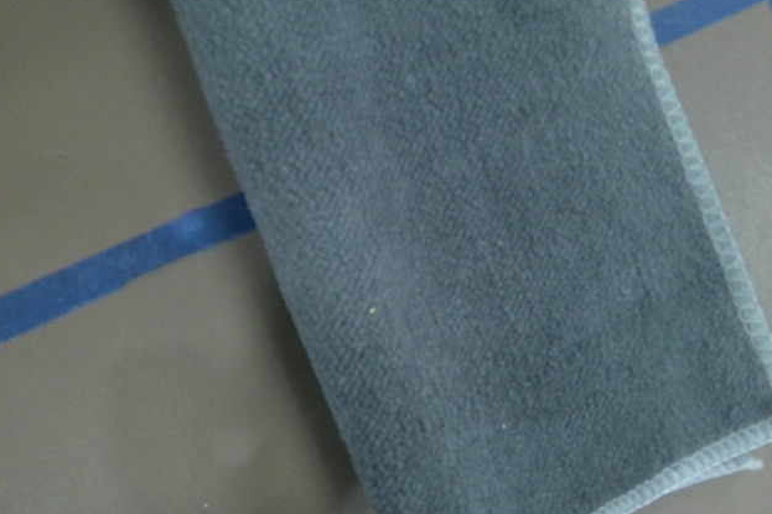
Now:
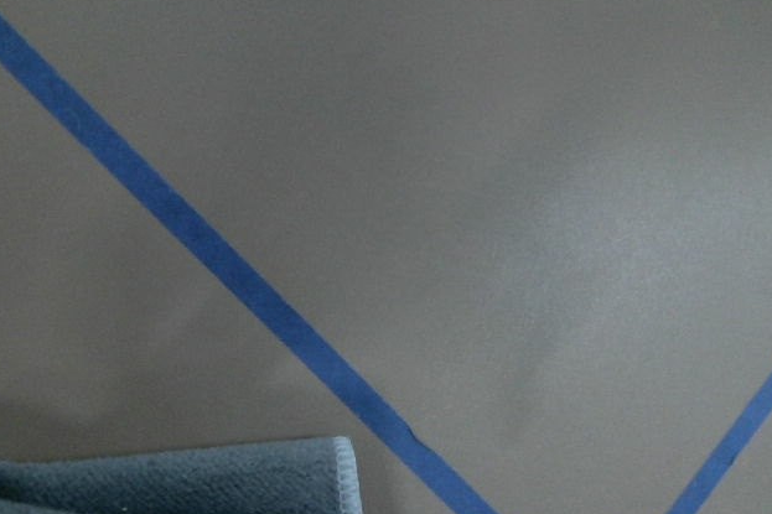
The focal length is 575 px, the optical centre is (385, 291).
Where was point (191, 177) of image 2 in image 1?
out of view
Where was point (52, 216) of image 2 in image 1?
out of view
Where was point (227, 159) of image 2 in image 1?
out of view
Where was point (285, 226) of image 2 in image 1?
out of view
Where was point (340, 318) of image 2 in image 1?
out of view
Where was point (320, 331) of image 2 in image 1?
out of view
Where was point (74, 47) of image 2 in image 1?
out of view
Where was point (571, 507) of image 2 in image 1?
out of view
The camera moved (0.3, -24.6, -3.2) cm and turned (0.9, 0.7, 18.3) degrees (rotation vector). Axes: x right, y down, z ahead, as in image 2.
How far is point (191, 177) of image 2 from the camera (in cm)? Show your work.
Match in image 1: out of view, so can't triangulate
Estimated depth ≈ 18.0 cm
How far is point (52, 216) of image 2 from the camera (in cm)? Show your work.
Match in image 1: out of view, so can't triangulate
Estimated depth ≈ 17.2 cm
